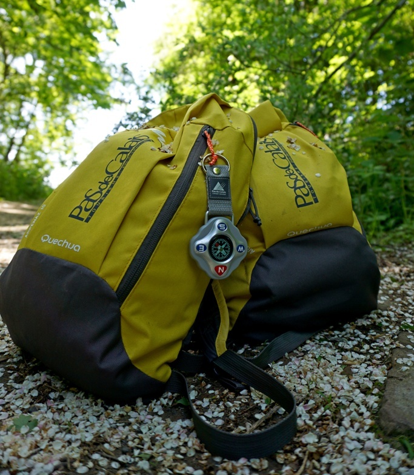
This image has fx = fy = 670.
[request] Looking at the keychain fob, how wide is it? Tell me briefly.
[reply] I'd put it at 5.1cm.
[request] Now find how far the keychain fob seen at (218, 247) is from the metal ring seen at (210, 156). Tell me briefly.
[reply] It comes to 8.8cm.
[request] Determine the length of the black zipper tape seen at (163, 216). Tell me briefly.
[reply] Around 17.2cm, longest side.
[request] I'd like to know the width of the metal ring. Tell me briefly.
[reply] Just about 2.4cm.
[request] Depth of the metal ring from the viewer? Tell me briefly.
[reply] It's about 62.2cm away.
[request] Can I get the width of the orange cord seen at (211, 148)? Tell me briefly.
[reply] Roughly 0.5cm.
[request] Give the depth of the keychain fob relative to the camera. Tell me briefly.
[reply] It's roughly 59.8cm from the lens.
